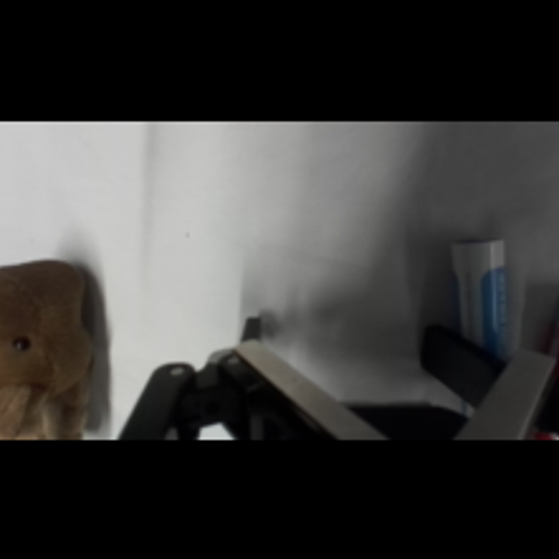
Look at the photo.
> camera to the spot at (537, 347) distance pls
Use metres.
~0.130 metres
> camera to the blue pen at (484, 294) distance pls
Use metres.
~0.123 metres
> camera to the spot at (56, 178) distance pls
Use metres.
~0.184 metres
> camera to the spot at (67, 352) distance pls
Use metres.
~0.162 metres
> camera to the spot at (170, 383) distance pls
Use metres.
~0.095 metres
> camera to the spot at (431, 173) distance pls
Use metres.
~0.132 metres
